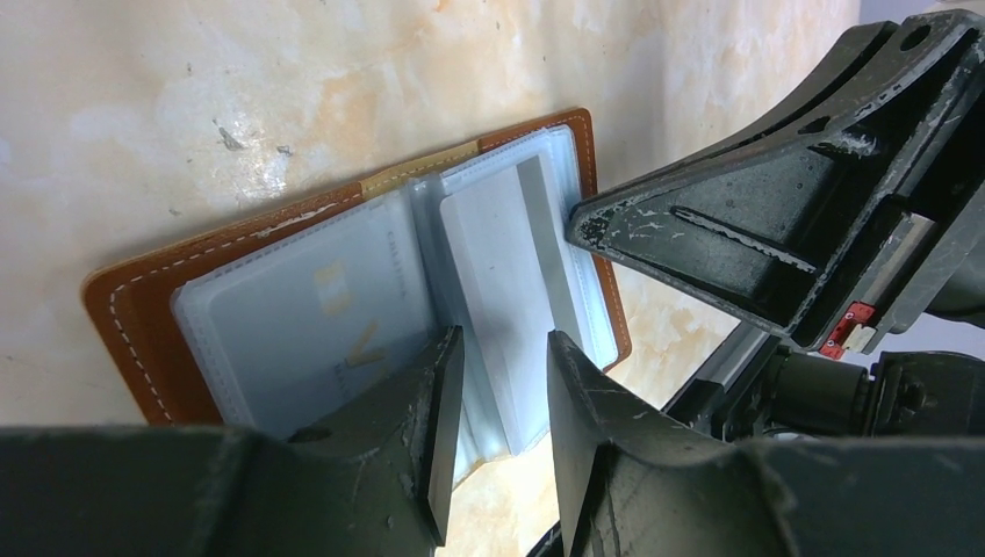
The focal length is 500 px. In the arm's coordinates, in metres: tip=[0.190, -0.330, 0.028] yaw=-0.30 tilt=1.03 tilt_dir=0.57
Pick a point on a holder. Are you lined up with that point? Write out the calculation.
Holder: at (128, 313)
Where the gripper would land, going straight down: (481, 338)
Error right in the image ≈ -0.087 m
Error up in the image ≈ 0.021 m
Image right, in the arm's axes = (cos(yaw), sin(yaw)) = (cos(-0.30), sin(-0.30)) = (0.955, -0.296)
Image up, in the arm's axes = (-sin(yaw), cos(yaw)) = (0.296, 0.955)
Move = error right × image right + error up × image up = -0.087 × (0.955, -0.296) + 0.021 × (0.296, 0.955) = (-0.077, 0.046) m
New position = tip + move = (0.190, -0.330) + (-0.077, 0.046) = (0.113, -0.284) m
Distance to move = √((-0.077)² + 0.046²) = 0.090 m
Lined up (within 0.02 m)? 0.090 ≥ 0.02, so no
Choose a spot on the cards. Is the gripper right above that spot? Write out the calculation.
Cards: at (488, 255)
Where the gripper would land, going straight down: (481, 338)
Error right in the image ≈ 0.003 m
Error up in the image ≈ 0.025 m
Image right, in the arm's axes = (cos(yaw), sin(yaw)) = (cos(-0.30), sin(-0.30)) = (0.955, -0.296)
Image up, in the arm's axes = (-sin(yaw), cos(yaw)) = (0.296, 0.955)
Move = error right × image right + error up × image up = 0.003 × (0.955, -0.296) + 0.025 × (0.296, 0.955) = (0.010, 0.023) m
New position = tip + move = (0.190, -0.330) + (0.010, 0.023) = (0.200, -0.307) m
Distance to move = √(0.010² + 0.023²) = 0.025 m
Lined up (within 0.02 m)? 0.025 ≥ 0.02, so no
